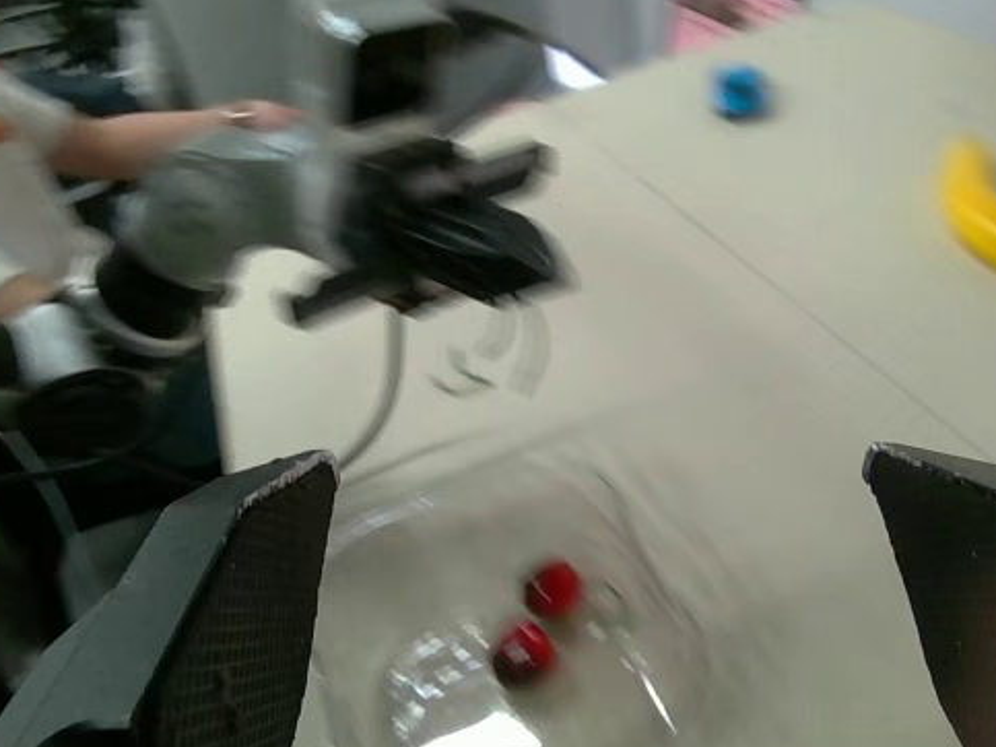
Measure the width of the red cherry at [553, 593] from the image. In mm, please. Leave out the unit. 28
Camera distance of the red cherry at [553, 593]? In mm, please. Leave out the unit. 385
